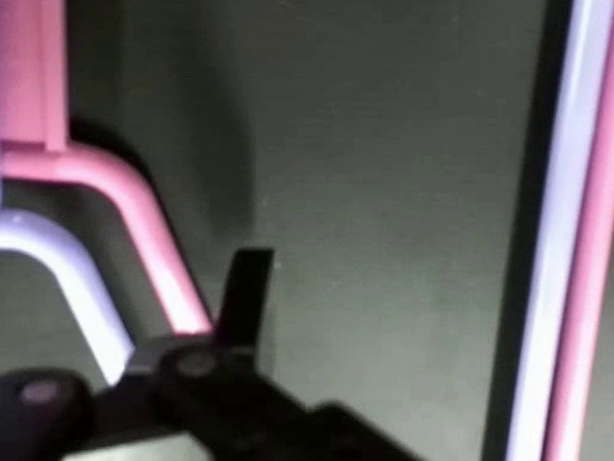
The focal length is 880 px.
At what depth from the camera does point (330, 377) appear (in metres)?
0.186

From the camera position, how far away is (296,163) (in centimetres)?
16.8

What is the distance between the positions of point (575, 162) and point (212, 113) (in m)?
0.069

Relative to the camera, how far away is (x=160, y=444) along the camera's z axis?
0.114 metres

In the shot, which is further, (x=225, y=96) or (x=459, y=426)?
(x=459, y=426)

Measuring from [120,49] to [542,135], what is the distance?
81 millimetres

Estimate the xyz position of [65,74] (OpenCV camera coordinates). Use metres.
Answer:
(-0.044, -0.028, 0.161)

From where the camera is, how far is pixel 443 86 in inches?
6.40

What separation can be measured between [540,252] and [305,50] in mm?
60

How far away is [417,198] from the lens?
0.171 metres

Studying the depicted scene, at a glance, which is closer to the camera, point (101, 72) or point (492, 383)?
point (101, 72)

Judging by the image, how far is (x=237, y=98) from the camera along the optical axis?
163mm

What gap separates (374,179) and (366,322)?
3.1cm

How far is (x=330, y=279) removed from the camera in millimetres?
177

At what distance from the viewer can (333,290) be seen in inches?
7.01

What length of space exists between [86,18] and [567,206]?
0.096m

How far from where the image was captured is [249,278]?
14.4 cm

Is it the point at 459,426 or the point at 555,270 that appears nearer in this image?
the point at 555,270

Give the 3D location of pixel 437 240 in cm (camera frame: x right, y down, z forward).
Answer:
(2.6, 0.2, 17.4)

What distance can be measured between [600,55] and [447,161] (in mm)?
34

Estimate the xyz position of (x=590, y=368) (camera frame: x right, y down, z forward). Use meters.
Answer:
(0.060, 0.029, 0.184)
